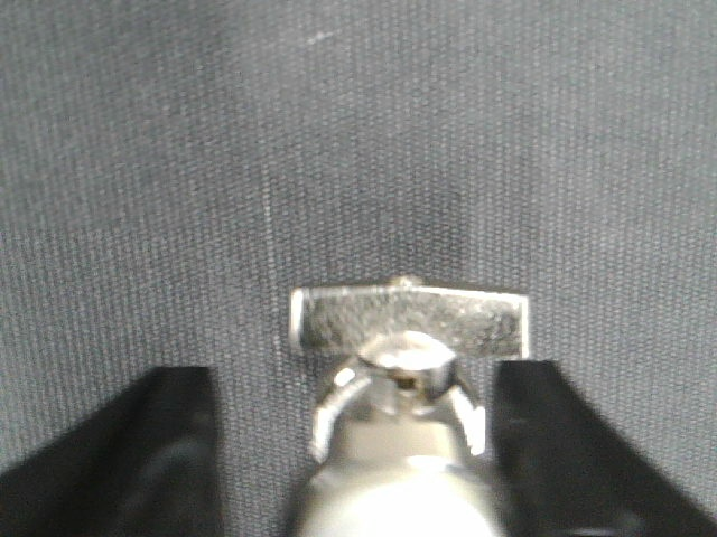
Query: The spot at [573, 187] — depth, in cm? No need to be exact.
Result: 13 cm
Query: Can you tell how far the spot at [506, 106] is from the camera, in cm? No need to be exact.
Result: 12 cm
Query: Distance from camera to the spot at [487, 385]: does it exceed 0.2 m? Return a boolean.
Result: false
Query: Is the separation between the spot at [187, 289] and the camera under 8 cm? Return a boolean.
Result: false
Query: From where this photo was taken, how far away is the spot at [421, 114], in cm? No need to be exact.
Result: 12 cm
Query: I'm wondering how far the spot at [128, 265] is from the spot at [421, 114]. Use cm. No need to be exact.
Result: 8 cm
